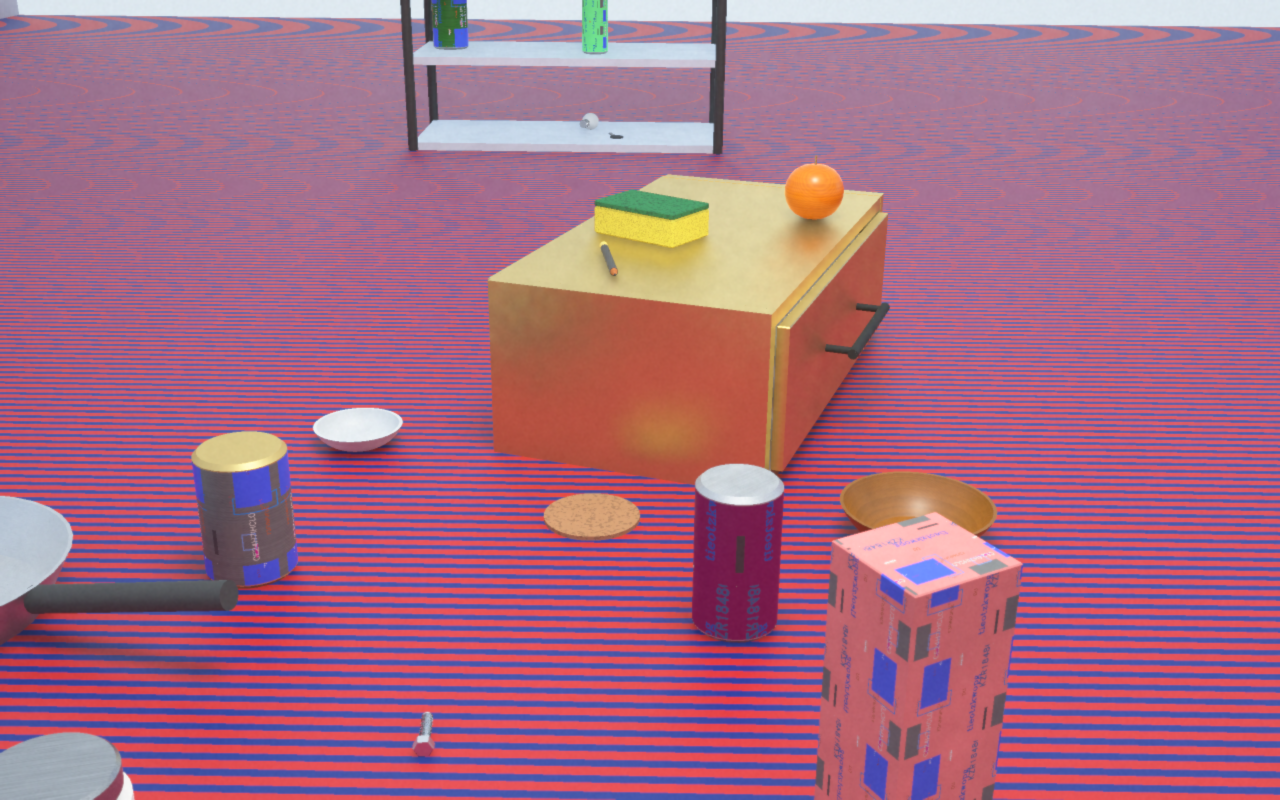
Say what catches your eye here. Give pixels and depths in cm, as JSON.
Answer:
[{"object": "bowl", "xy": [358, 428], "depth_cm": 136.8}, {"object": "sponge", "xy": [652, 218], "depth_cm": 137.9}]

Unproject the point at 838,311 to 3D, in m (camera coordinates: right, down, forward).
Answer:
(0.209, -0.093, 1.396)

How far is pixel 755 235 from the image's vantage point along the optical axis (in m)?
1.429

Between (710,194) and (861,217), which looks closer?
(861,217)

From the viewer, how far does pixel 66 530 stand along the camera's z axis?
1070 mm

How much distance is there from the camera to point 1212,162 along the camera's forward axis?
269.3 cm

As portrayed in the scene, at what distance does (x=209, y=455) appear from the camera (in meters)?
1.049

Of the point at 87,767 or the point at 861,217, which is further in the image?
the point at 861,217

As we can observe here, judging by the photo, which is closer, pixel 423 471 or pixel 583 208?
pixel 423 471

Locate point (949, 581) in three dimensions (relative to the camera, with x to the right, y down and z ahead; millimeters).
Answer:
(162, 95, 693)

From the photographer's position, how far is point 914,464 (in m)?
1.309

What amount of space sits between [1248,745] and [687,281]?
0.626 meters

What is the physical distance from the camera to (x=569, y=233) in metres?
1.430

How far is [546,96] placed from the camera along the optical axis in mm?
3409

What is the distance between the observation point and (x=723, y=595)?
0.986 m

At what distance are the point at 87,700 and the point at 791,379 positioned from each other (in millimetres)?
649

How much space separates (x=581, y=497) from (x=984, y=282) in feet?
2.948

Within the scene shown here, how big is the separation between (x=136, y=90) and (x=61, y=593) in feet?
9.172
